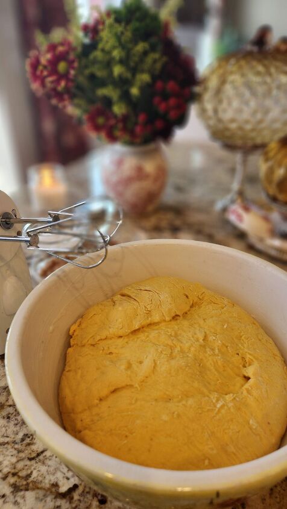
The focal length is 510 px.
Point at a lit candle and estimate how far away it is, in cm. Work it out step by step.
Pixel: (47, 187)
Edges: (43, 163), (52, 209)
Size in the image = √((52 − 43)² + (209 − 163)²) = 47 px
Real size ≈ 9.0 cm
Depth = focal length × real size / size in the image = 510 × 9.0 / 47 = 97.7 cm
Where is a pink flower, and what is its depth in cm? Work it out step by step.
Pixel: (53, 71)
Edges: (53, 43), (53, 102)
Size in the image = 102 − 43 = 59 px
Real size ≈ 8.9 cm
Depth = focal length × real size / size in the image = 510 × 8.9 / 59 = 76.9 cm
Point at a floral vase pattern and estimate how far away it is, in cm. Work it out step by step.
Pixel: (135, 176)
Edges: (131, 146), (139, 214)
Size in the image = √((139 − 131)² + (214 − 146)²) = 68 px
Real size ≈ 11.8 cm
Depth = focal length × real size / size in the image = 510 × 11.8 / 68 = 88.5 cm
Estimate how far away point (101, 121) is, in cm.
81.2
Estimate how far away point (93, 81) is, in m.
0.785
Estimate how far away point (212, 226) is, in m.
0.862
